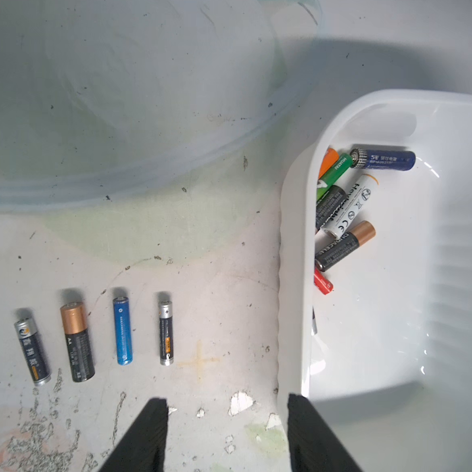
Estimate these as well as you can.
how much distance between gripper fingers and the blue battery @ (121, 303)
About 113 mm straight-line.
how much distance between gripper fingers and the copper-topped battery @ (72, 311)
About 127 mm straight-line.
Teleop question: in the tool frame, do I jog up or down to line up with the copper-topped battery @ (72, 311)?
Move the gripper down.
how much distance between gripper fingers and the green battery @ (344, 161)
About 166 mm straight-line.
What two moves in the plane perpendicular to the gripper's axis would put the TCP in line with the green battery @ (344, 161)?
It's 83 mm to the right and 47 mm up.
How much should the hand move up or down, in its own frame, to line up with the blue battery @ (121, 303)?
The up/down offset of the blue battery @ (121, 303) from the tool axis, in the gripper's frame, is 28 mm down.
